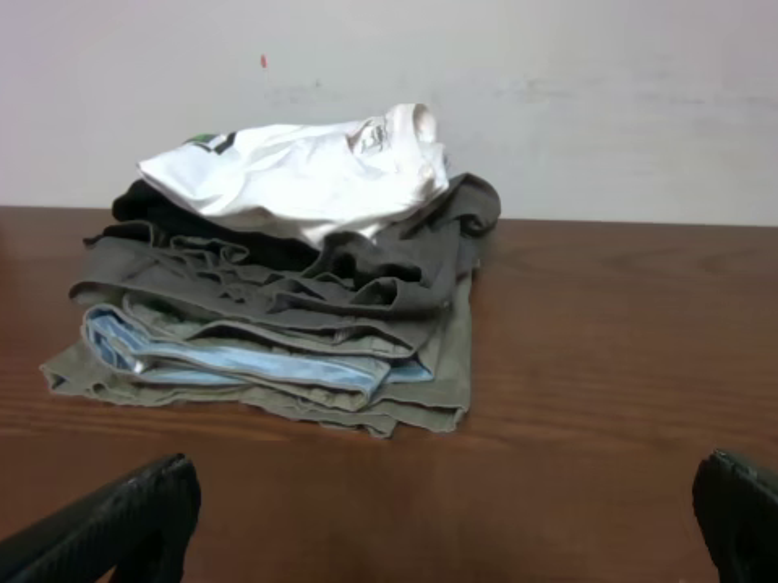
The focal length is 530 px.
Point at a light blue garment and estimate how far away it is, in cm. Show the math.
Location: (166, 363)
Endpoints: (85, 335), (375, 389)
Size in the image = √((375 - 85)² + (389 - 335)²) = 295 px
Physical size ≈ 18.1 cm
Depth = focal length × physical size / size in the image = 530 × 18.1 / 295 = 32.5 cm
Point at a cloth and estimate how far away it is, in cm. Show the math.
Location: (303, 183)
Endpoints: (178, 203), (444, 161)
Size in the image = √((444 - 178)² + (203 - 161)²) = 269 px
Physical size ≈ 19.3 cm
Depth = focal length × physical size / size in the image = 530 × 19.3 / 269 = 38.0 cm
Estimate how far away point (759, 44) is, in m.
0.53
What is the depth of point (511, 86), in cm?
54.7
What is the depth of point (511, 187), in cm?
60.3
